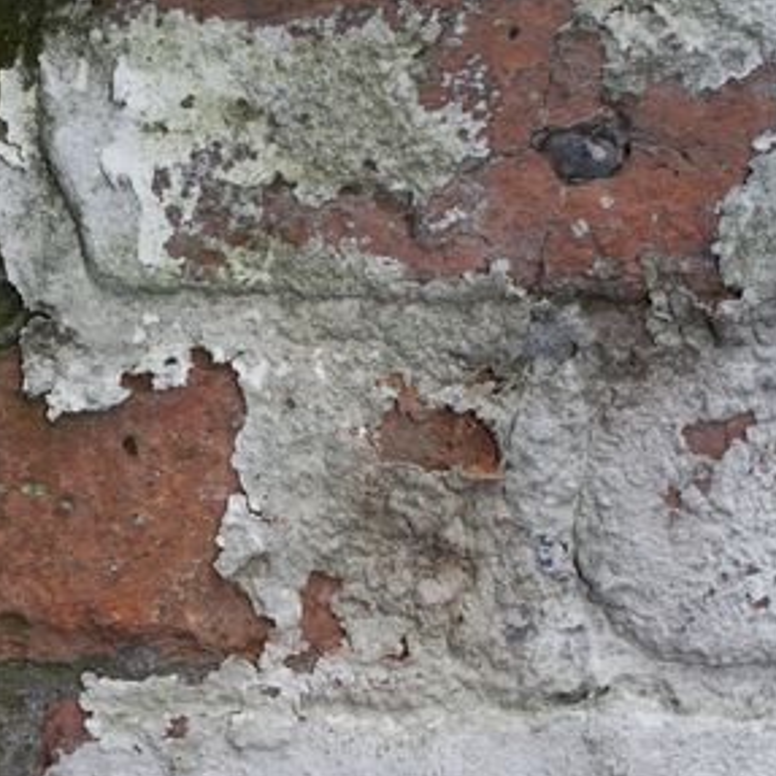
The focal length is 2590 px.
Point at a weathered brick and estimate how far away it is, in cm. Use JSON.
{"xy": [523, 114], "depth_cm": 58.9}
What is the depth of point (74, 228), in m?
0.596
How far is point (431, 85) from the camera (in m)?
0.588
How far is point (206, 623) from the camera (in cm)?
61.3
